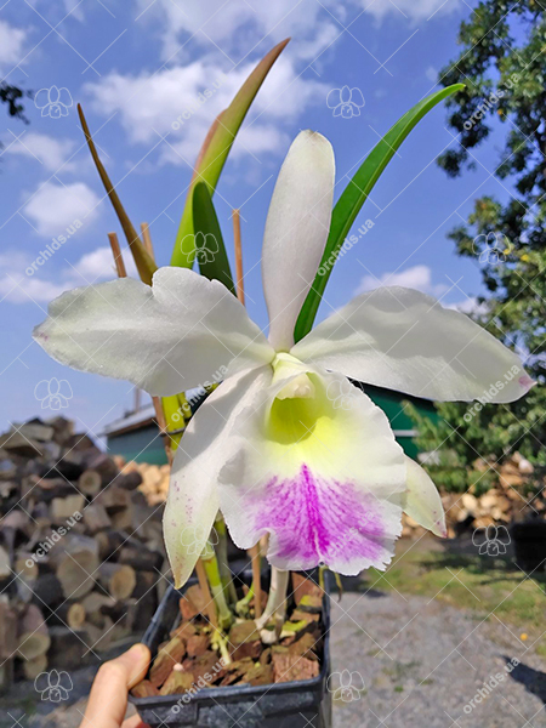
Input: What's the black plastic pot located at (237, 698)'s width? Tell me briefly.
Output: roughly 3.7 in
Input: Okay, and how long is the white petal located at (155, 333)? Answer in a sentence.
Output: It comes to about 3.5 in.
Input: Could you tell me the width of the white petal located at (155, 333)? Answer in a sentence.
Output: It measures about 1.9 in.
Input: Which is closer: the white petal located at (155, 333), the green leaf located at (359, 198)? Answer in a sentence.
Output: The white petal is closer.
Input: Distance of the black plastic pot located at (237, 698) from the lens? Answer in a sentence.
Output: The depth is 12.0 in.
